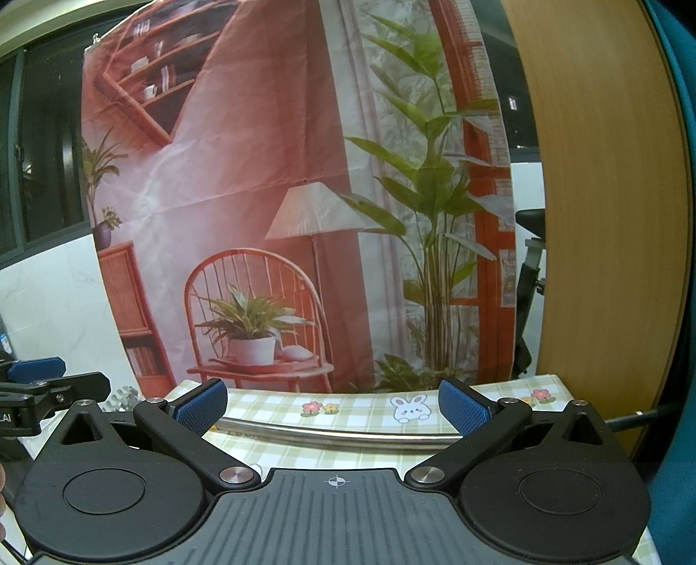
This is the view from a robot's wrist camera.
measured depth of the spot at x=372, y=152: 28 inches
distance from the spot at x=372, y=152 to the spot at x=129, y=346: 40 inches
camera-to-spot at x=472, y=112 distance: 25 inches
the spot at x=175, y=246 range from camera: 34 inches
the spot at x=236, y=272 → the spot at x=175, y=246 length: 9 inches
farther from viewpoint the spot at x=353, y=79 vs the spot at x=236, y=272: the spot at x=236, y=272
